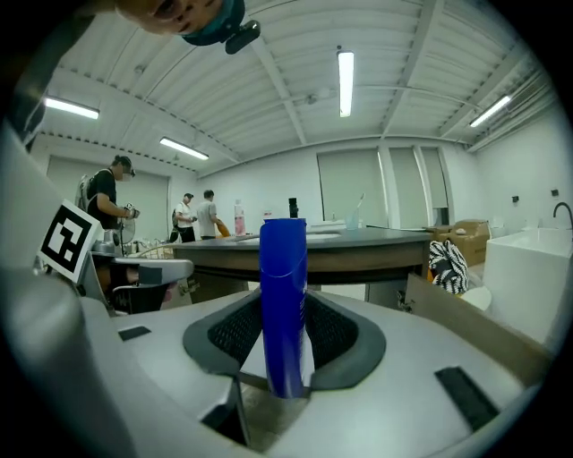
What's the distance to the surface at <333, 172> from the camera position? 2.92 metres
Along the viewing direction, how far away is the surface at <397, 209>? 2.42 metres
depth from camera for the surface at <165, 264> 0.13 metres
